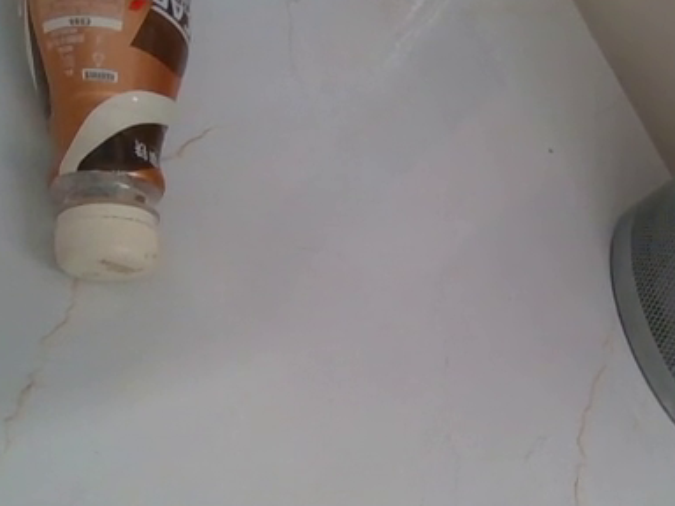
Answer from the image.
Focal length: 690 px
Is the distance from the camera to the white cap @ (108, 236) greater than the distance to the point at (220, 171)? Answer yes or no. No.
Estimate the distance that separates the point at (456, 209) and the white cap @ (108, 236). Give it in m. 0.203 m.
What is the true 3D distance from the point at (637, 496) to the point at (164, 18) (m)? 0.324 m.
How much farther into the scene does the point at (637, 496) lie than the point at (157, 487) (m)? 0.119 m.
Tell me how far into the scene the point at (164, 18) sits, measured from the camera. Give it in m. 0.261 m.
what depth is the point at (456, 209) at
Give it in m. 0.382 m.
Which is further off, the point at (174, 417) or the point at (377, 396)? The point at (377, 396).
